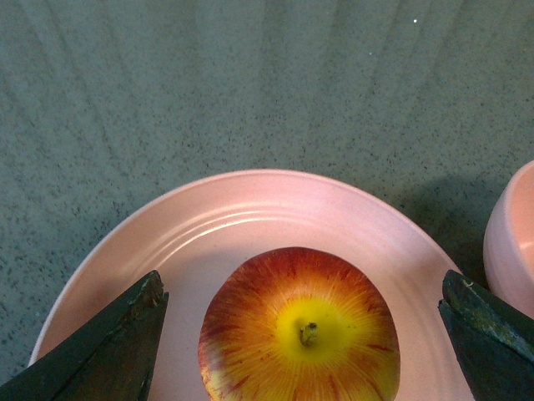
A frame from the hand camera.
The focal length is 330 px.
Query: Need the left-right offset of the plate at (193, 234) wrt the fingertips.
(A) left: 2 in
(B) right: 2 in
Result: A
Query: find the forward offset of the plate at (193, 234) from the fingertips along the gripper's pointing direction
(A) 2 in
(B) 3 in
Result: B
Query: sideways move needed to align with the bowl at (509, 237)?
(A) right: 4 in
(B) left: 4 in
Result: A
